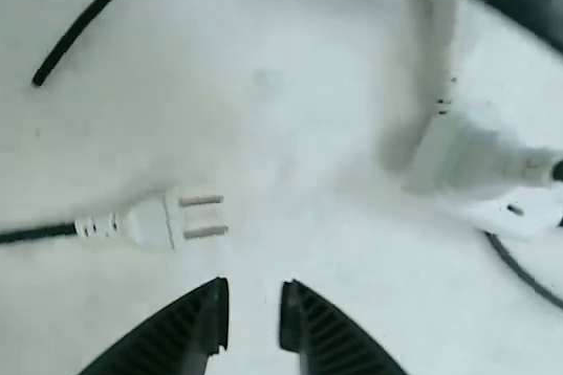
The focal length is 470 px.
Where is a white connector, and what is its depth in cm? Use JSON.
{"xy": [159, 223], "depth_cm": 17.3}
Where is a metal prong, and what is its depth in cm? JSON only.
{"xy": [213, 230], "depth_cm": 17.5}
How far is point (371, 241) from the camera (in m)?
0.180
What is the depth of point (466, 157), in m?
0.152
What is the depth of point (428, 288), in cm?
18.7
